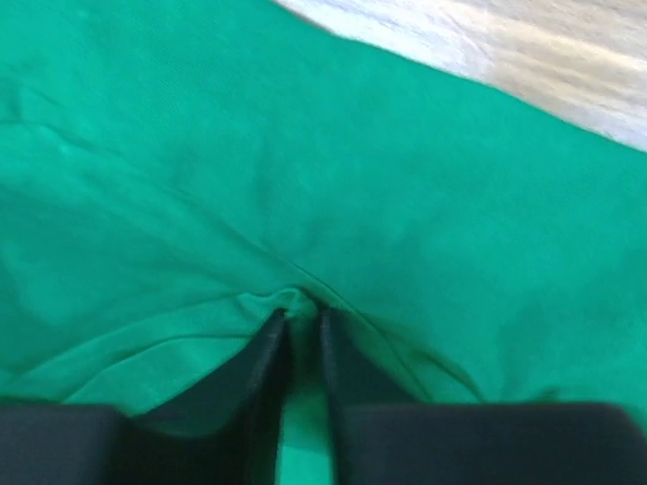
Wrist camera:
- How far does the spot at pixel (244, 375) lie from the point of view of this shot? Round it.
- The depth of the spot at pixel (244, 375) is 9 centimeters.
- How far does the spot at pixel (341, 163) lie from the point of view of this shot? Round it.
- The depth of the spot at pixel (341, 163) is 13 centimeters.
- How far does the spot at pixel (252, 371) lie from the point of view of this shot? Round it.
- The depth of the spot at pixel (252, 371) is 10 centimeters.
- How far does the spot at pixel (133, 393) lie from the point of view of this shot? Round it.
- The depth of the spot at pixel (133, 393) is 17 centimeters.
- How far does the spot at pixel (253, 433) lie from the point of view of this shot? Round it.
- The depth of the spot at pixel (253, 433) is 7 centimeters.
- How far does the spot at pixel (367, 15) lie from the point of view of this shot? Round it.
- The depth of the spot at pixel (367, 15) is 14 centimeters.
